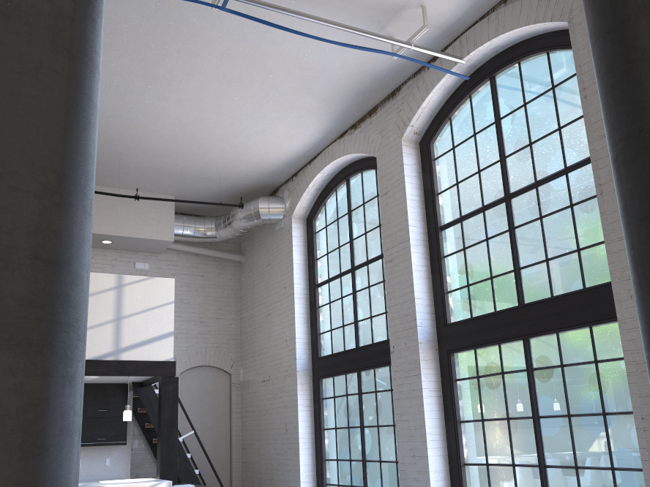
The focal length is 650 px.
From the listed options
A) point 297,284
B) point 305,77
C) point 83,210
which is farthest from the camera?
point 297,284

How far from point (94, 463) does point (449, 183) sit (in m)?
6.72

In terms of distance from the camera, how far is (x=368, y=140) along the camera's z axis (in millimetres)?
8377

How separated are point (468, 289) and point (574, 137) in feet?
6.20

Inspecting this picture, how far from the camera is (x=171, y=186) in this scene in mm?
10579

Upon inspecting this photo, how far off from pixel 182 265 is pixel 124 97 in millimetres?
4356

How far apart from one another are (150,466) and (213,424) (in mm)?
1265

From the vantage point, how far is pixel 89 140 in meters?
1.83

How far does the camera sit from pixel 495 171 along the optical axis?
22.0ft

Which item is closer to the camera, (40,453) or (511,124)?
(40,453)

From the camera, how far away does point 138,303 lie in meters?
8.31

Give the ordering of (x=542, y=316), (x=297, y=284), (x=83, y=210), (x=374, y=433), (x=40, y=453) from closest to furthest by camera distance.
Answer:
1. (x=40, y=453)
2. (x=83, y=210)
3. (x=542, y=316)
4. (x=374, y=433)
5. (x=297, y=284)

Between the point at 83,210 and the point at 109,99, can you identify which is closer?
the point at 83,210

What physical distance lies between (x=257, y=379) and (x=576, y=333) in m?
6.38

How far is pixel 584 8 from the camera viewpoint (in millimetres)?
3744

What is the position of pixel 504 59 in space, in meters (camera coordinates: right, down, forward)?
(1.82, -1.87, 6.67)

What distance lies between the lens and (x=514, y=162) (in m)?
6.48

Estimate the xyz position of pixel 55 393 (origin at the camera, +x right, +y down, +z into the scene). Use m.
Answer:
(-0.65, 0.36, 1.55)

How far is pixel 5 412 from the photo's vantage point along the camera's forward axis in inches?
56.6

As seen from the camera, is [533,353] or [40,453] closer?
[40,453]

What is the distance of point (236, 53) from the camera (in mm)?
7049

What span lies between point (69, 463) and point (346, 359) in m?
7.40

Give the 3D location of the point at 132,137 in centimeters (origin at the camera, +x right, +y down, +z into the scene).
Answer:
(-263, -145, 885)
